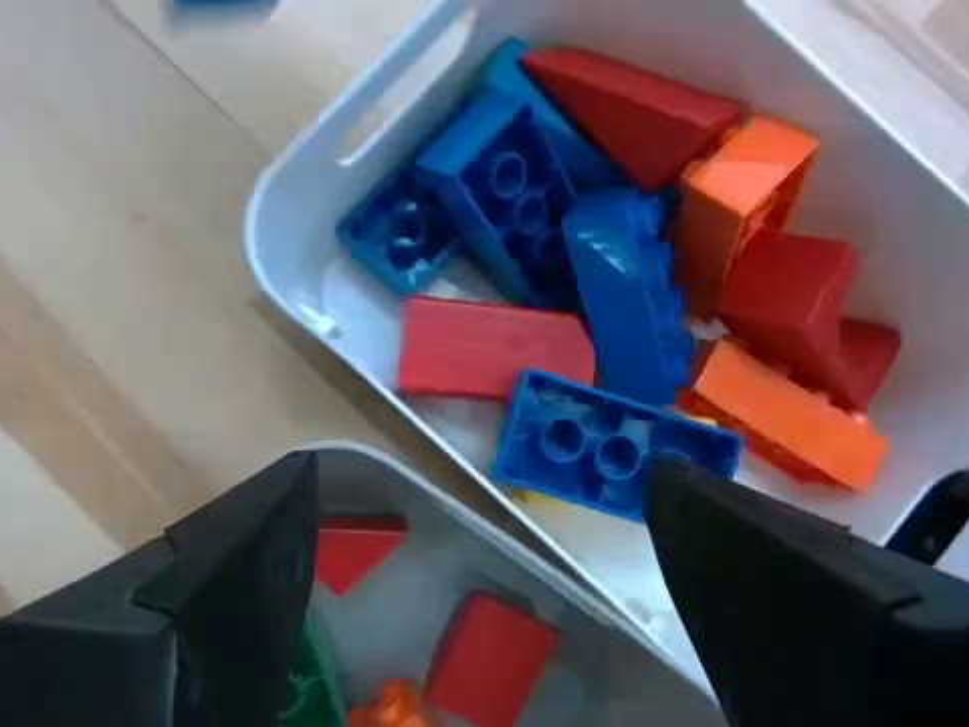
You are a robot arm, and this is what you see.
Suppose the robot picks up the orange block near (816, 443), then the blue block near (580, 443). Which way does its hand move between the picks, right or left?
left

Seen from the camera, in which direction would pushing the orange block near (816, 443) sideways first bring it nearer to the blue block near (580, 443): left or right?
left

